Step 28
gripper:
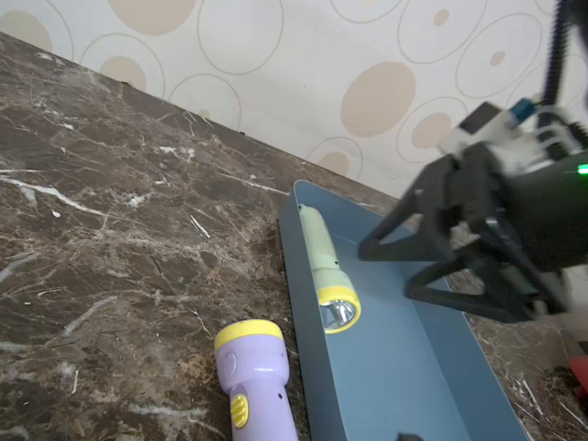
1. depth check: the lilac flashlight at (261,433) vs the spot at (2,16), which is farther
spot at (2,16)
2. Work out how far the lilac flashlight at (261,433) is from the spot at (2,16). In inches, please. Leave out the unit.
18.6
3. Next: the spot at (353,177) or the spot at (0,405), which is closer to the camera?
spot at (0,405)
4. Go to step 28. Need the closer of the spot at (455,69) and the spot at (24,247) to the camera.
spot at (24,247)
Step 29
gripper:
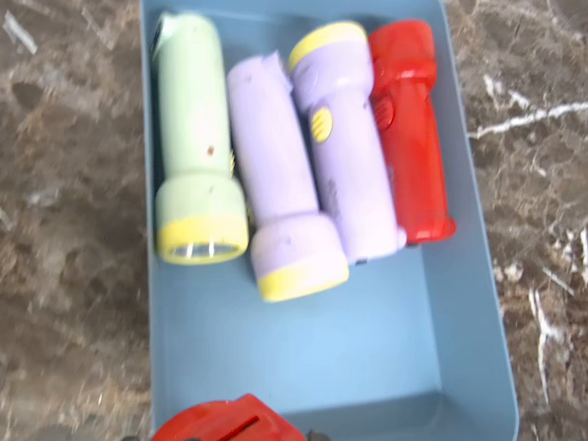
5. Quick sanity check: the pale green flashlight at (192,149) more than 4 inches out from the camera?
yes
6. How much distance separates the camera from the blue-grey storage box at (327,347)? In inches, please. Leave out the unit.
8.6
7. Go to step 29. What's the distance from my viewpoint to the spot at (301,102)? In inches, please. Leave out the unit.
8.7
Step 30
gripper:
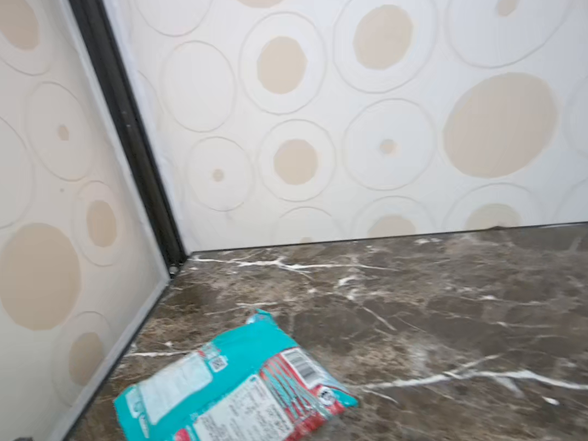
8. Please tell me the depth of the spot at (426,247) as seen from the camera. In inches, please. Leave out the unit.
18.0
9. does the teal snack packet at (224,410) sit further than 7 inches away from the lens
yes
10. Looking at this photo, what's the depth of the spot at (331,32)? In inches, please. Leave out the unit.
17.3
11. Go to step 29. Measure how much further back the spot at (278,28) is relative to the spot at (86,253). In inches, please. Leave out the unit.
3.2
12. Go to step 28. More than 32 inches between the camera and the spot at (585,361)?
no
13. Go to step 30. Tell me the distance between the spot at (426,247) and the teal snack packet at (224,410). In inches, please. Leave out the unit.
11.7
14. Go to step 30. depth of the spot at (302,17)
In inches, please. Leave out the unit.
17.2
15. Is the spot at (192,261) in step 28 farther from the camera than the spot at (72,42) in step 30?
no
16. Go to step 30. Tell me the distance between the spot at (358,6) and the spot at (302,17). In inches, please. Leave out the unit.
2.3
